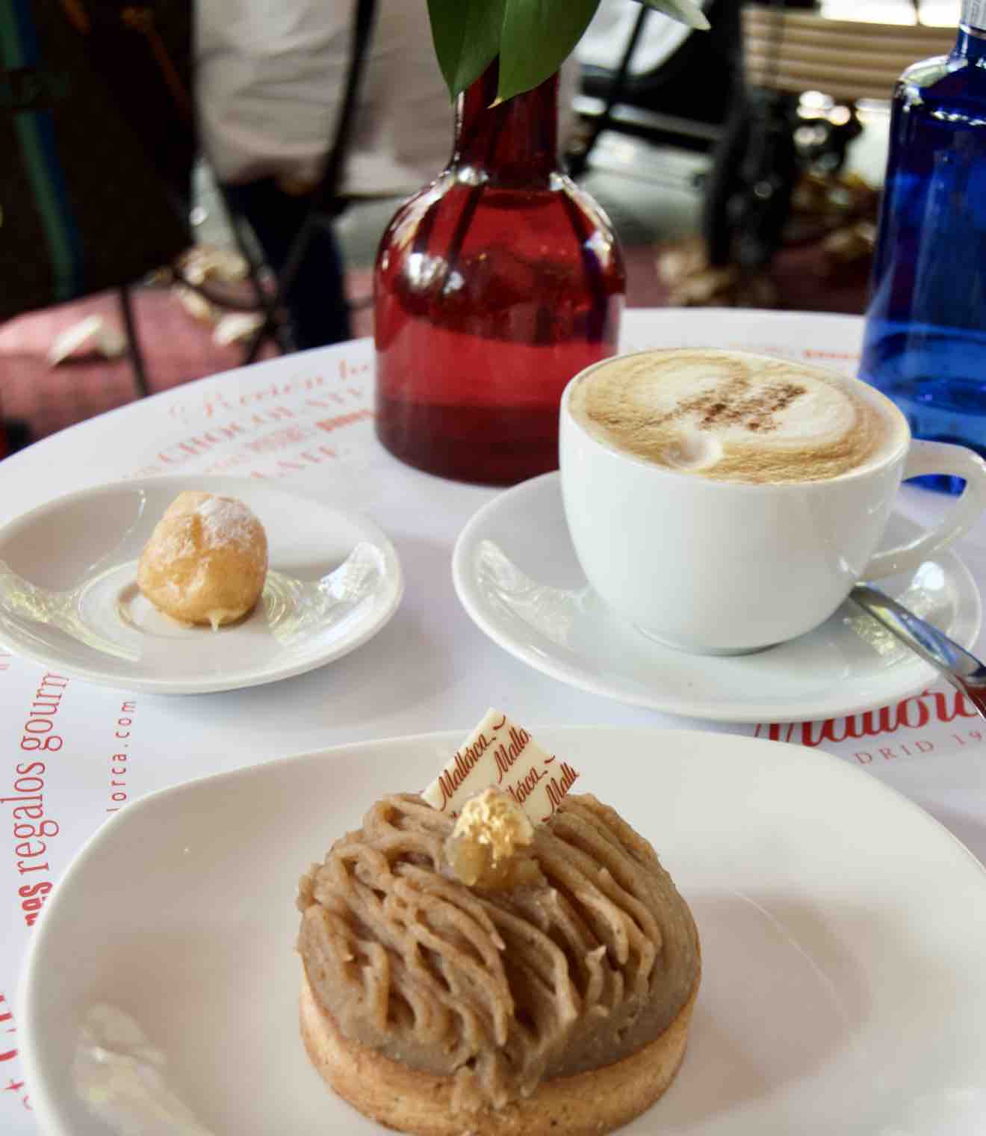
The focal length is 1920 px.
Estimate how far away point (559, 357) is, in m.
0.608
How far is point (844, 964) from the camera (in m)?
0.422
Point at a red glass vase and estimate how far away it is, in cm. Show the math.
Location: (493, 297)
Endpoints: (459, 478), (527, 93)
Size in pixels = √((527 − 459)² + (478 − 93)²) = 391 px
Physical size ≈ 12.3 cm
Distance = focal length × physical size ÷ size in pixels = 1920 × 12.3 ÷ 391 = 60.4 cm
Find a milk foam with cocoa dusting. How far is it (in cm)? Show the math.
Location: (735, 416)
Endpoints: (571, 397), (903, 434)
Size in pixels = √((903 − 571)² + (434 − 397)²) = 334 px
Physical size ≈ 9.1 cm
Distance = focal length × physical size ÷ size in pixels = 1920 × 9.1 ÷ 334 = 52.3 cm
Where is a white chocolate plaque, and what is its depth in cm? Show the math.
Location: (502, 770)
Endpoints: (443, 769), (577, 773)
Size in pixels = √((577 − 443)² + (773 − 769)²) = 134 px
Physical size ≈ 3.0 cm
Distance = focal length × physical size ÷ size in pixels = 1920 × 3.0 ÷ 134 = 43.0 cm
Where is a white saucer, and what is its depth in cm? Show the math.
Location: (656, 677)
Endpoints: (457, 587), (970, 646)
Size in pixels = √((970 − 457)² + (646 − 587)²) = 516 px
Physical size ≈ 14.2 cm
Distance = focal length × physical size ÷ size in pixels = 1920 × 14.2 ÷ 516 = 52.8 cm
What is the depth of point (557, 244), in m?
0.594
